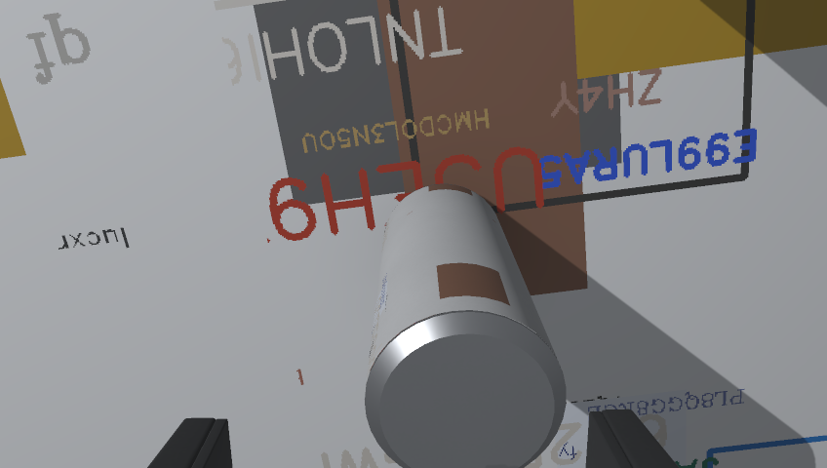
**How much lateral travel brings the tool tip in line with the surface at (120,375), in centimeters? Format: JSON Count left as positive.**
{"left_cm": 14.1}

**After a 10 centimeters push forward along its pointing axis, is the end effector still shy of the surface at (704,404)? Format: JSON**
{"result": true}

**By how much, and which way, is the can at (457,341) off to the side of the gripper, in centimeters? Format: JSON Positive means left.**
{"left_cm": -1.2}

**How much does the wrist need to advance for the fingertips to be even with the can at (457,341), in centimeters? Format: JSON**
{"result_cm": 4.5}

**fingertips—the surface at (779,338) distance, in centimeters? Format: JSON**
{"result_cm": 26.3}

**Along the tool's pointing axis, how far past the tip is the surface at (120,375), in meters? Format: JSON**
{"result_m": 0.187}

